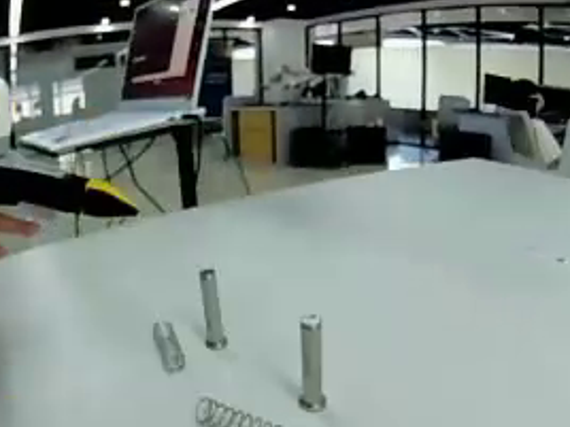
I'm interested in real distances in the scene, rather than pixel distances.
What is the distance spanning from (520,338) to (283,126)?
4657 millimetres

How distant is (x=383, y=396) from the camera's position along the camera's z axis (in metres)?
0.257

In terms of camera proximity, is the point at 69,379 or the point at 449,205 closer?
the point at 69,379

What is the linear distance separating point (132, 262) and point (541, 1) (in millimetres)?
5107

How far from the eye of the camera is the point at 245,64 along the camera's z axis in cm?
538.6

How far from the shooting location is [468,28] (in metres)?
4.668

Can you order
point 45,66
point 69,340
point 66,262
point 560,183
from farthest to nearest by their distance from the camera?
point 45,66 > point 560,183 > point 66,262 > point 69,340

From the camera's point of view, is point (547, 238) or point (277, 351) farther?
point (547, 238)

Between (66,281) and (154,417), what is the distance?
0.968 feet

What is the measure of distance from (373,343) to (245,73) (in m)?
5.436

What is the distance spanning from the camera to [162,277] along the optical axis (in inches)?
18.64

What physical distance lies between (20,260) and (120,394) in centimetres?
41.1

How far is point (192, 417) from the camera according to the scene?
0.246 metres

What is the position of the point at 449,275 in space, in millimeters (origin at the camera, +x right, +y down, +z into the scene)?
(170, 60, 440)

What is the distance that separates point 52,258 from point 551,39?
5.041 meters

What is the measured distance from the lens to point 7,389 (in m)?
0.271

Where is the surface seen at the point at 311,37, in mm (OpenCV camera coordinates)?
(322, -2237, 5370)

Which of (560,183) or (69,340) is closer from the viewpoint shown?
(69,340)

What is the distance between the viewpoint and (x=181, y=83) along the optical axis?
0.709 metres

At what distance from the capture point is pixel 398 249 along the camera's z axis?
52.5 cm

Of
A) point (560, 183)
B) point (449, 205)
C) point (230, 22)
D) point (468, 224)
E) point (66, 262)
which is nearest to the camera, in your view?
point (66, 262)

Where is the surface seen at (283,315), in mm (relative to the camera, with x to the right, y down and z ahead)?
(-1, 86, 373)

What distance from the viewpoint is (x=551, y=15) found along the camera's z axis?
3879 mm
